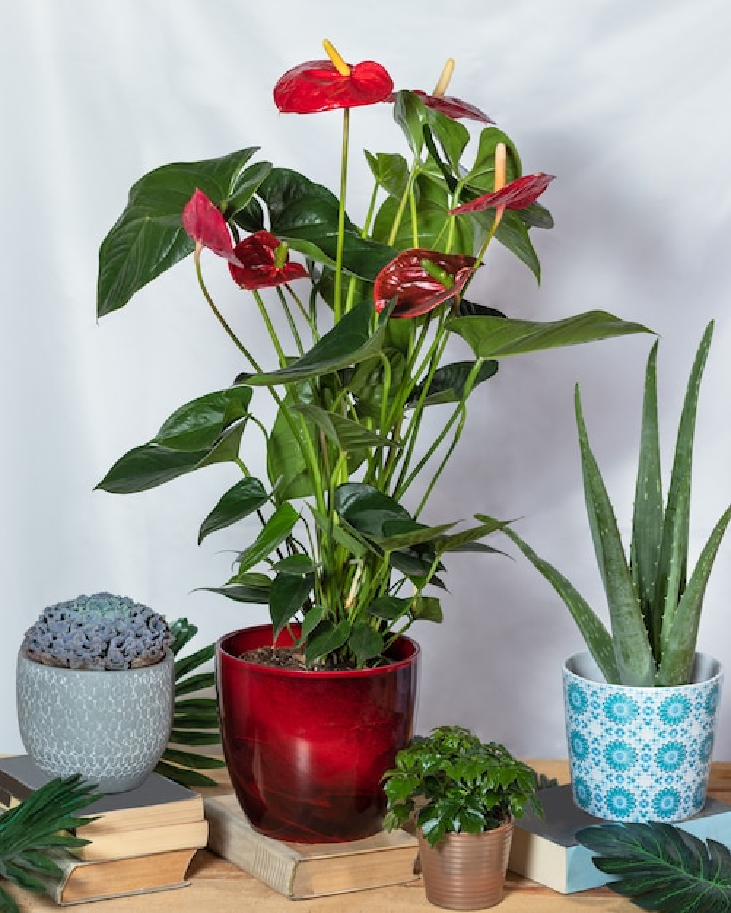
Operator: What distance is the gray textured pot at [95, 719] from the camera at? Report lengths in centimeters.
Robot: The gray textured pot at [95, 719] sits about 167 cm away.
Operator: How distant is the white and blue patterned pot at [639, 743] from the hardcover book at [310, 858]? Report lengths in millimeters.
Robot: Straight line: 275 mm.
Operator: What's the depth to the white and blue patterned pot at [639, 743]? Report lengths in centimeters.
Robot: The white and blue patterned pot at [639, 743] sits about 170 cm away.
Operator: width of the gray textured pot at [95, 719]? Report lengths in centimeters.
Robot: 12 cm or so.
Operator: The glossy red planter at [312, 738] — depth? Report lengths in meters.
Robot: Its depth is about 1.67 m.
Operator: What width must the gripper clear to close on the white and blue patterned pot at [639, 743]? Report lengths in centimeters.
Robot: Roughly 12 cm.
